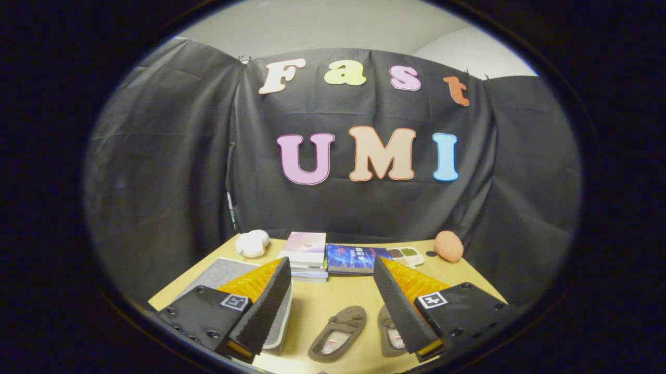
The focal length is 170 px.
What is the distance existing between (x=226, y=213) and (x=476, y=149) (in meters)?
1.590

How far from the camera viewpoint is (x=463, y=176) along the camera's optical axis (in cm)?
80.8

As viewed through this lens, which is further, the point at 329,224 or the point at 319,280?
the point at 329,224

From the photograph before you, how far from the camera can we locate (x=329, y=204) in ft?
2.967

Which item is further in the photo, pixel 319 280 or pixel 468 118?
pixel 468 118

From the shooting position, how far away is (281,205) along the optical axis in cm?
90.3

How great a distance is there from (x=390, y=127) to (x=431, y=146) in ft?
0.854

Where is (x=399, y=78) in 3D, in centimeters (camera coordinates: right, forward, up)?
(35.9, 70.9, 75.5)

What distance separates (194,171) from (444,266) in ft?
4.005

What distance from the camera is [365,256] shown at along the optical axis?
1.984ft

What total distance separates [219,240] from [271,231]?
1.091 ft

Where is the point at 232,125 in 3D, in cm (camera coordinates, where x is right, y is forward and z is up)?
(-60.0, 77.6, 44.8)

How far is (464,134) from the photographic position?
76.7 cm

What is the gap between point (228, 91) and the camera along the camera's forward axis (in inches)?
26.07

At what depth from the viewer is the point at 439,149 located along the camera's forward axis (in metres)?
0.806

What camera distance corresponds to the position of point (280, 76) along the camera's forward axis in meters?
0.732

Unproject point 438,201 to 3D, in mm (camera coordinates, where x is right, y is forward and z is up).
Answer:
(585, 864, -54)

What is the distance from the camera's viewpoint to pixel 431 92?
0.719m

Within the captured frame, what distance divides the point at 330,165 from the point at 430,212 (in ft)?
2.092

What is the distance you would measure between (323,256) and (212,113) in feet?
3.130
